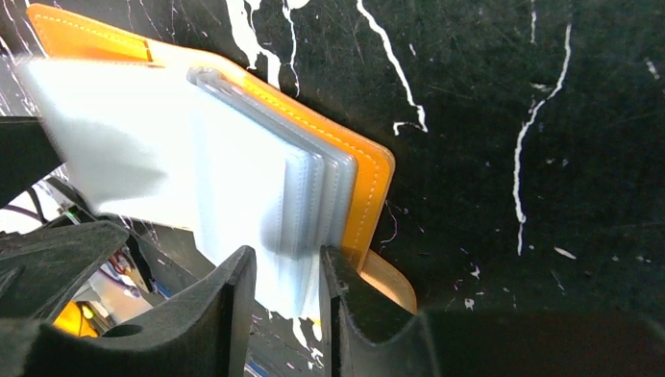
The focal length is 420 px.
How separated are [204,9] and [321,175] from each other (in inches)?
2.73

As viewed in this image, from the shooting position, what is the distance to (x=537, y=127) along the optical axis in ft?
0.292

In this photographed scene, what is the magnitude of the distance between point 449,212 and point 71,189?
448 millimetres

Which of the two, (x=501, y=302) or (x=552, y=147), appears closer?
(x=552, y=147)

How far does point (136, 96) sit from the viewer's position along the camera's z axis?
0.493 ft

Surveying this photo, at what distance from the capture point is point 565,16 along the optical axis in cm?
7.7

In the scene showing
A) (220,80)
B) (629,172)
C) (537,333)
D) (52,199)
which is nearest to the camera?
(537,333)

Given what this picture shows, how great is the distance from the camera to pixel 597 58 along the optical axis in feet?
0.252

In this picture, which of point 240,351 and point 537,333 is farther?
point 240,351

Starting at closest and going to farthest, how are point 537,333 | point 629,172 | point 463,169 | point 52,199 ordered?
point 537,333 → point 629,172 → point 463,169 → point 52,199

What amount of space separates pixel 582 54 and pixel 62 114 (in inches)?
7.05

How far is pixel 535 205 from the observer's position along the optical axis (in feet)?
0.321

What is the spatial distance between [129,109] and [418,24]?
4.51 inches

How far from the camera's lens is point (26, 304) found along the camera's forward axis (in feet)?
0.469

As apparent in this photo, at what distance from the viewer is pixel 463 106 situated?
3.82 inches

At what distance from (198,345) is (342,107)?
76mm

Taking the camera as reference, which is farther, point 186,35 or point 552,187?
point 186,35

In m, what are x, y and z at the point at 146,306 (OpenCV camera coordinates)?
(-0.210, 0.133, 0.452)

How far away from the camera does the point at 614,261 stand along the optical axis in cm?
9.2

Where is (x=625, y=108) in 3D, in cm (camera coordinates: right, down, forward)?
(5.2, -1.4, 7.8)

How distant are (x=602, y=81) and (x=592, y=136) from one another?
0.011 metres

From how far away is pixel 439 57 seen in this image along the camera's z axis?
95mm

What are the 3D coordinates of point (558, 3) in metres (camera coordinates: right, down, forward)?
(0.040, -0.032, 0.076)
